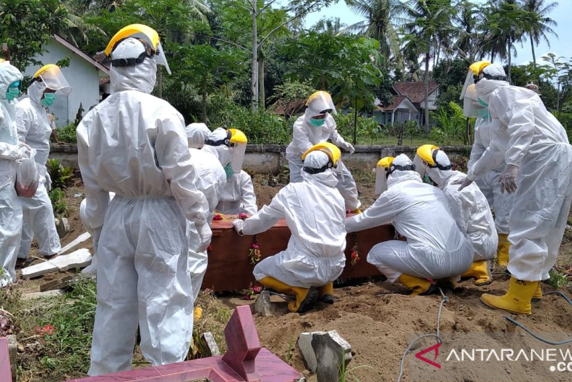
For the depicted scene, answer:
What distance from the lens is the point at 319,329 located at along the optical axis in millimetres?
3877

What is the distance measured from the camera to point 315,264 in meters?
4.37

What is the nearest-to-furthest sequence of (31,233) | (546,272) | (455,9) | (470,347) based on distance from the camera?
(470,347) → (546,272) → (31,233) → (455,9)

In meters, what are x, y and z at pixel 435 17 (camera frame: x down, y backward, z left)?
(-7.23, -21.58, -6.24)

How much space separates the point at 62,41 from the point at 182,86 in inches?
161

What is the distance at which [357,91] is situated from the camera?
11984mm

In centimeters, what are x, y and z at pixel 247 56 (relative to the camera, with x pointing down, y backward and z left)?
(-459, -1769, 133)

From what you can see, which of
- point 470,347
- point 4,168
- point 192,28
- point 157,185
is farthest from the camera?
point 192,28

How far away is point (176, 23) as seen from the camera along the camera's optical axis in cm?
1418

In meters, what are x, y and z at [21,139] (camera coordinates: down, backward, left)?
(-0.61, -6.16, 3.15)

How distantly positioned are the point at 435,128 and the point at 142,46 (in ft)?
44.9

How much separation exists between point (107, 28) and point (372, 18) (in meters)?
21.6

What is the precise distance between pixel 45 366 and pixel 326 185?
2573 millimetres

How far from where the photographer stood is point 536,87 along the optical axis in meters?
6.40

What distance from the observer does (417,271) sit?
4633 mm

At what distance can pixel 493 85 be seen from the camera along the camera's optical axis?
4.52 metres

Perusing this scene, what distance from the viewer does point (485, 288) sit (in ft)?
16.3

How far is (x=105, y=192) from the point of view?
304 centimetres

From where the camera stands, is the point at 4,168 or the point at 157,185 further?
the point at 4,168

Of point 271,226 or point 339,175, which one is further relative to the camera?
point 339,175

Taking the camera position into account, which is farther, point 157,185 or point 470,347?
point 470,347

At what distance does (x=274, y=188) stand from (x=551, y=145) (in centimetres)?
602

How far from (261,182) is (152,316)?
744cm
